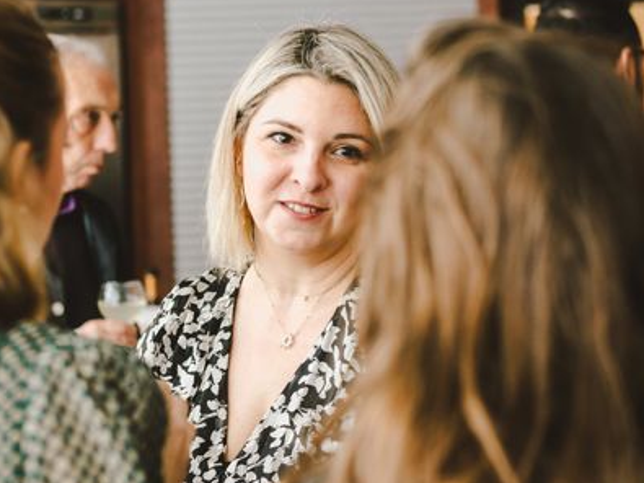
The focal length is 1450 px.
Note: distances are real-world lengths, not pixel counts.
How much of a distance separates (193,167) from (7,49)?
4418 mm

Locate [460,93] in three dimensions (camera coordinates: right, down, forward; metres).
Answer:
(0.11, -0.12, 1.13)

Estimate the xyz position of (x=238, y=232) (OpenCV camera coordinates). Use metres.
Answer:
(-0.15, -0.02, 2.66)

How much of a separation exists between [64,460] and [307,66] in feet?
4.05

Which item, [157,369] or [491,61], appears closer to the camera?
[491,61]

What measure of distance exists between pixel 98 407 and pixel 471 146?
489mm

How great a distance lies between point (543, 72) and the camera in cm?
113

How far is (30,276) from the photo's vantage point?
4.78 feet

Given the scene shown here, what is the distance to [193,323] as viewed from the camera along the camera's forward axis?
253 cm

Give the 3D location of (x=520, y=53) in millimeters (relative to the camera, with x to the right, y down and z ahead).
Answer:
(158, -150, 1143)

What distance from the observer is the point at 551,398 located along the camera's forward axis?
1.12 m

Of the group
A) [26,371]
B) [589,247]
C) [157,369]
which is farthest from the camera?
[157,369]

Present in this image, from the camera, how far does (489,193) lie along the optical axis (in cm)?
111

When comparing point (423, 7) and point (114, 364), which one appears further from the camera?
point (423, 7)

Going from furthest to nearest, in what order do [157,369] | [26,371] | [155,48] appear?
[155,48] → [157,369] → [26,371]

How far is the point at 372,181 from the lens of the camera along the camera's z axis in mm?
1185

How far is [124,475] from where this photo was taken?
4.62 ft

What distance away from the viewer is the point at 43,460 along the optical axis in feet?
4.48

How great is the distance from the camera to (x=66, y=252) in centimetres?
395

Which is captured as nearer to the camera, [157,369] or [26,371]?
[26,371]

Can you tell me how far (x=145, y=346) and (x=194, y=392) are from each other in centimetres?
15

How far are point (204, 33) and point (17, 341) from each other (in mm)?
4529

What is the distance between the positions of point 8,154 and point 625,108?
61 cm
